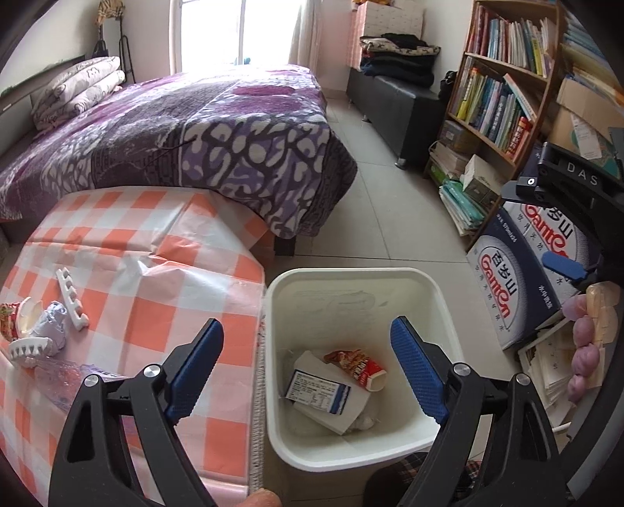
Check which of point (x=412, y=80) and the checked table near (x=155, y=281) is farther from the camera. point (x=412, y=80)
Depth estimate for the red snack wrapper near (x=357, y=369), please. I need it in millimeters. 385
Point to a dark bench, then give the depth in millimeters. (x=394, y=101), 942 mm
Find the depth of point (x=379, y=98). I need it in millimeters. 1133
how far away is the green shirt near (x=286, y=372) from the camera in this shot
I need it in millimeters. Not in frame.
